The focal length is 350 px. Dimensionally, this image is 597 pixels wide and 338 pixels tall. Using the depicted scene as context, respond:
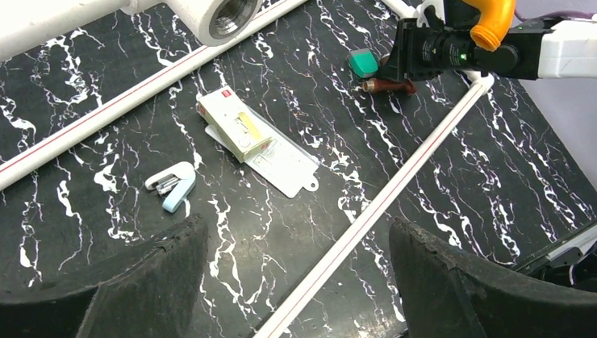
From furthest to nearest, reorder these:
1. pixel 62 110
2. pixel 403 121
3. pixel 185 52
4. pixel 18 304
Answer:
pixel 403 121
pixel 185 52
pixel 62 110
pixel 18 304

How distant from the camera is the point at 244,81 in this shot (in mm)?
598

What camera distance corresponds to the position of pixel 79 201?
0.459m

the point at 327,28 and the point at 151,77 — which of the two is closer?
the point at 151,77

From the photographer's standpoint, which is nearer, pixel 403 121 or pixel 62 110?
pixel 62 110

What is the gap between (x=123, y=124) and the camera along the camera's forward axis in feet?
1.693

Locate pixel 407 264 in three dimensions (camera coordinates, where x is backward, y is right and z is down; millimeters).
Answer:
(-120, 38, 34)

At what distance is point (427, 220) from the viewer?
57.2 cm

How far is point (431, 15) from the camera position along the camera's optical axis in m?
0.548

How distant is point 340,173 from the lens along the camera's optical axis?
56.9 centimetres

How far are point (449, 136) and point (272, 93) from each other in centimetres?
34.2

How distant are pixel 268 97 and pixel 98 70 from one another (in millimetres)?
265

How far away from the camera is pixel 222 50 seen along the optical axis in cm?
60.0

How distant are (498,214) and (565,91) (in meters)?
0.335

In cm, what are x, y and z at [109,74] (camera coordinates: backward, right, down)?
(-54.4, -29.3, -14.6)

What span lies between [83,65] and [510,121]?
79.1 centimetres

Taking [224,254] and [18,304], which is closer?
[18,304]

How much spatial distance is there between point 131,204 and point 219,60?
283 mm

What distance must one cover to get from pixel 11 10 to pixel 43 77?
493 millimetres

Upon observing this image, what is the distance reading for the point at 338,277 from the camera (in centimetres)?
49.9

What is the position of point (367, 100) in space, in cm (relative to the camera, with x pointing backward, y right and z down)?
(-64.5, 12.7, -12.6)

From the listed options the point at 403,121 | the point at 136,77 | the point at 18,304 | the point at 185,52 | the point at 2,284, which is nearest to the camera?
the point at 18,304

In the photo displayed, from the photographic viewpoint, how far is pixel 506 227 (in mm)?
603
